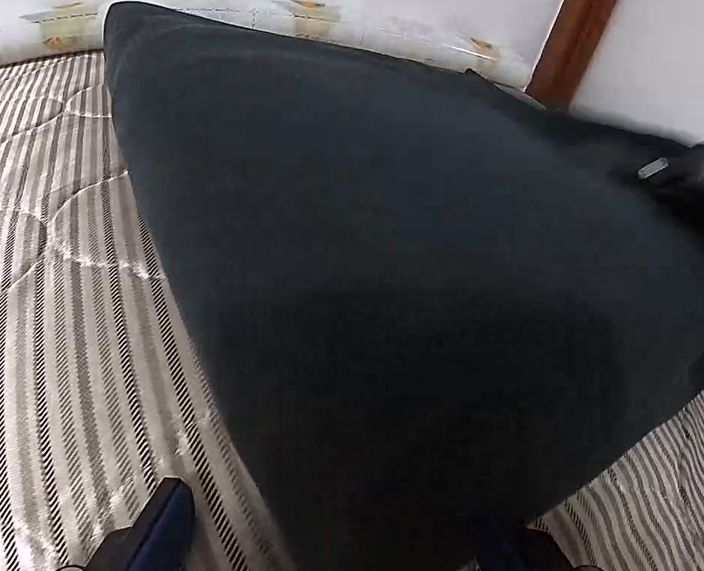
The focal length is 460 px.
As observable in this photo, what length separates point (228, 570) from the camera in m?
0.096

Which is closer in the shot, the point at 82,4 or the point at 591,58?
the point at 82,4

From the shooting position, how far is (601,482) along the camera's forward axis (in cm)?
14.4

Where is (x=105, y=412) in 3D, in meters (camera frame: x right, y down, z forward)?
(-0.073, 0.035, 0.118)

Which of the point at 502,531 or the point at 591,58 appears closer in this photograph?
the point at 502,531

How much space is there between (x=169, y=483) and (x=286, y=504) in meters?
0.029

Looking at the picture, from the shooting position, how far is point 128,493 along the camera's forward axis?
103mm

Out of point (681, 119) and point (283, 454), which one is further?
point (681, 119)

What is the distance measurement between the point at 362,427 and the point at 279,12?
0.453 metres

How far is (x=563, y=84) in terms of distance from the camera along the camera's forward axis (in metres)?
0.647

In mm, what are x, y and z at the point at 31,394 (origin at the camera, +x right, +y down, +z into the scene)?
(-99, 30, 115)

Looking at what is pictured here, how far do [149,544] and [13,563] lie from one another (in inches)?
2.01

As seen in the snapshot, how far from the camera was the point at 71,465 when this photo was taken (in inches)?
4.08

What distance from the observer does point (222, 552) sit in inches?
3.89

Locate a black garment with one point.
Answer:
(412, 296)

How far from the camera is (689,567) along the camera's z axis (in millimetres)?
122

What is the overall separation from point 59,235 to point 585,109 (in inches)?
29.64

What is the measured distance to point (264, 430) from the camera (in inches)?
4.27
